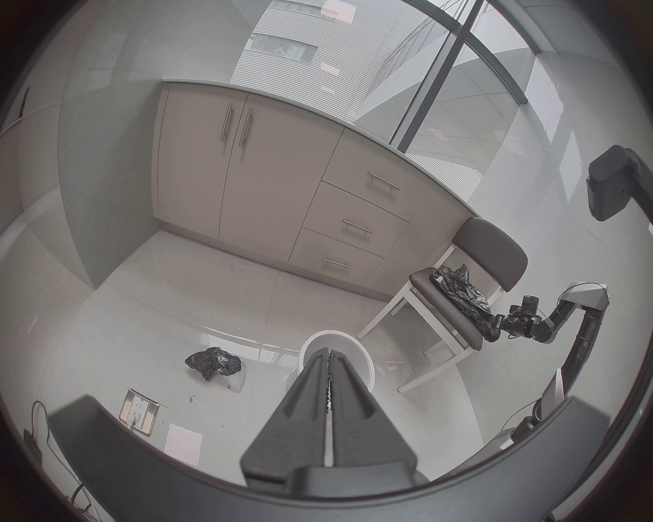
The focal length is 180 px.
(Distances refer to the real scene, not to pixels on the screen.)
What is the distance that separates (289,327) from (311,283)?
1.069 ft

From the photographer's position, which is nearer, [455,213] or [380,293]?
[455,213]

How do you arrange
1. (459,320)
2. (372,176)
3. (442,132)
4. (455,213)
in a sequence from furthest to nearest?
(442,132)
(455,213)
(372,176)
(459,320)

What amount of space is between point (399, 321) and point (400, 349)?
0.221 meters

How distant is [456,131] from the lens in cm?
82.5

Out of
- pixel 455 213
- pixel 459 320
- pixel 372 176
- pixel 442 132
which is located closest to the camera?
pixel 459 320

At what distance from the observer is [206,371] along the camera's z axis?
422 mm

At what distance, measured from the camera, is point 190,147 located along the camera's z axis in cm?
51.4

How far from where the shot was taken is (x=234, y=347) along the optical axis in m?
0.570

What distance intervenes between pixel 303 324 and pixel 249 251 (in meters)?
0.475

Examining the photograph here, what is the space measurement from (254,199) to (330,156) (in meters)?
0.354

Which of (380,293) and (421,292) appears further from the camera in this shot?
(380,293)

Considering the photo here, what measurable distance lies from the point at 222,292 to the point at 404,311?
1.157m

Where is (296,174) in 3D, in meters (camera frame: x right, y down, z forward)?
(-0.116, -0.334, 0.634)

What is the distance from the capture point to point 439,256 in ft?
2.932

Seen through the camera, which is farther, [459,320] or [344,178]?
[344,178]

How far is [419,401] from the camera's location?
669 millimetres

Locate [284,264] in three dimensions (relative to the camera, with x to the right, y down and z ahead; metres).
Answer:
(-0.231, 0.016, 0.957)

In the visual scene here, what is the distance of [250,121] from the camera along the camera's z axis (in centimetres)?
49.1

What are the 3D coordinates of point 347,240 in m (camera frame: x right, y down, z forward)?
(0.099, -0.100, 0.823)

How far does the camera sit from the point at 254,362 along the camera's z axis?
564 mm

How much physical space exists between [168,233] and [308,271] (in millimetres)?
858

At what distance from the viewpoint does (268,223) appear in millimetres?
757
